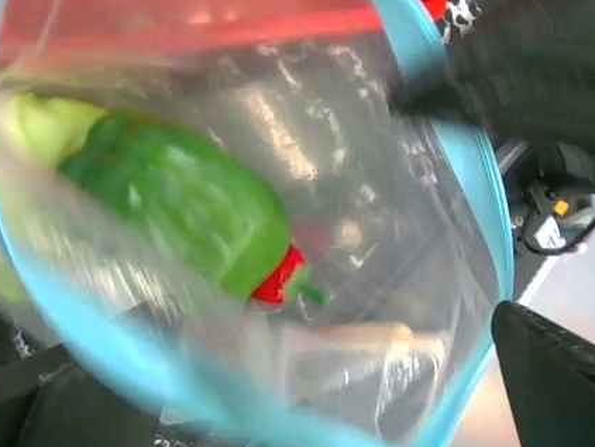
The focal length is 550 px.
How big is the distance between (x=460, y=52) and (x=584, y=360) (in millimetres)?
79

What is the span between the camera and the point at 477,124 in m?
0.146

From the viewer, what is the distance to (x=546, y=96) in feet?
0.444

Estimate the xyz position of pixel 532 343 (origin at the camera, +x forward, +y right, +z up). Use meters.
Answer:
(0.115, 0.051, -0.026)

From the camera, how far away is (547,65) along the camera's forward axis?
12.9 cm

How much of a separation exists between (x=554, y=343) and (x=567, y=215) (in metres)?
0.523

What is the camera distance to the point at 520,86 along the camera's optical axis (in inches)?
5.30

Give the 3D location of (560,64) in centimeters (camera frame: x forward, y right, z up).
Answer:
(12.8, 6.3, 3.8)

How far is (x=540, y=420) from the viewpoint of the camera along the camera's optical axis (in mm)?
105

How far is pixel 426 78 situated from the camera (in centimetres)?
14.0

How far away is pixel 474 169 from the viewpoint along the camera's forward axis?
0.529 ft

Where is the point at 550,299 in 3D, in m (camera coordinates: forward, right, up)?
(0.562, 0.270, -0.081)

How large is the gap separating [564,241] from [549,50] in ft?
1.653

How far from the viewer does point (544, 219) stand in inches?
21.31

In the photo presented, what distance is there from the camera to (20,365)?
0.307 feet

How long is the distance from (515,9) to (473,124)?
0.030m
